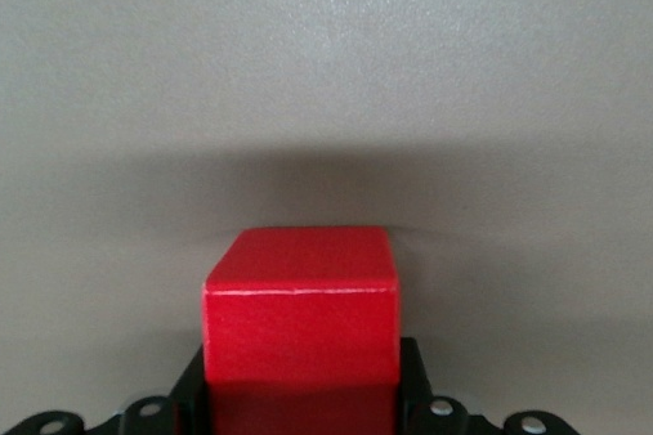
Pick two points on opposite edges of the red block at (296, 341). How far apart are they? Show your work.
Real size ≈ 4.6 cm
Edge pixels: (204, 341), (398, 341)
Apparent size = 398 - 204 = 194 px
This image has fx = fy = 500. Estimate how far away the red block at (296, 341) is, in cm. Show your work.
Distance = focal length · real size / apparent size = 500 · 4.6 / 194 = 11.9 cm
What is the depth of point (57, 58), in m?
0.156
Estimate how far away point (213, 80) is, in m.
0.156
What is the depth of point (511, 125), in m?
0.154
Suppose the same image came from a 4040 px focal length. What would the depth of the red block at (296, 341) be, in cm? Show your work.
Distance = focal length · real size / apparent size = 4040 · 4.6 / 194 = 95.8 cm
